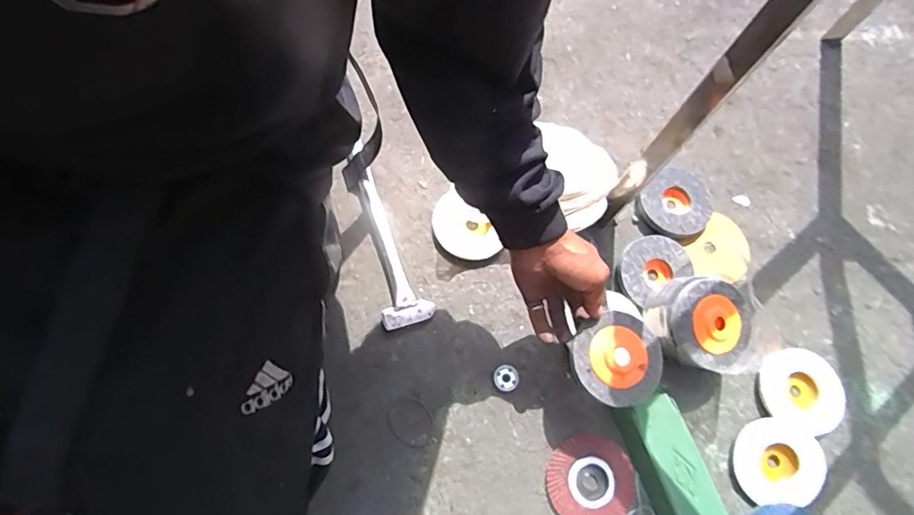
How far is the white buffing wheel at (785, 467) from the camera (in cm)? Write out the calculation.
Endpoints: (731, 461), (826, 461)
Real size: about 10.8 cm
Size in pixels = 826 - 731 = 95 px
Focal length: about 520 px
Distance from the camera = focal length * real size / size in pixels = 520 * 10.8 / 95 = 59.1 cm
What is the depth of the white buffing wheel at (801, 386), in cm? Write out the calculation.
Endpoints: (812, 351), (812, 435)
Real size: about 10.0 cm
Size in pixels = 435 - 351 = 84 px
Distance from the camera = focal length * real size / size in pixels = 520 * 10.0 / 84 = 61.9 cm
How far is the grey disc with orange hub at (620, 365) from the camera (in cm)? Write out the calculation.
Endpoints: (615, 310), (615, 408)
Real size: about 10.0 cm
Size in pixels = 408 - 310 = 98 px
Distance from the camera = focal length * real size / size in pixels = 520 * 10.0 / 98 = 53.1 cm
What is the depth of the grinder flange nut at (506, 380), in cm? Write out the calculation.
Endpoints: (506, 364), (506, 393)
Real size: about 3.5 cm
Size in pixels = 393 - 364 = 29 px
Distance from the camera = focal length * real size / size in pixels = 520 * 3.5 / 29 = 62.8 cm
